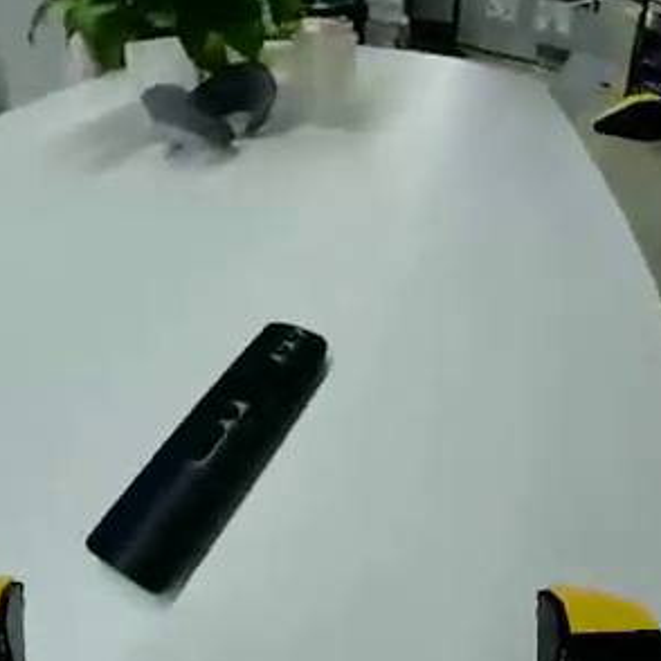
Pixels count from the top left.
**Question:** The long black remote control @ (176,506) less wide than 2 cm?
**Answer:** Nope

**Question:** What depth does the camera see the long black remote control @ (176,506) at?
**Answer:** 0.181 m

